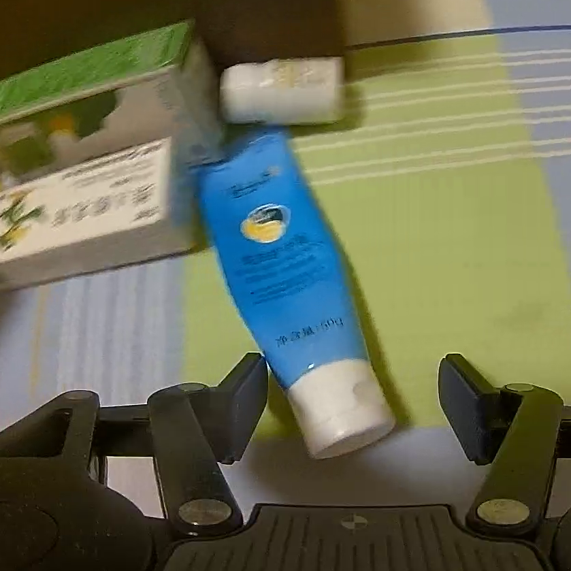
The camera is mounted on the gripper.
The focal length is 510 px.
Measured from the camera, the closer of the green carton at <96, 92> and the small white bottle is the green carton.
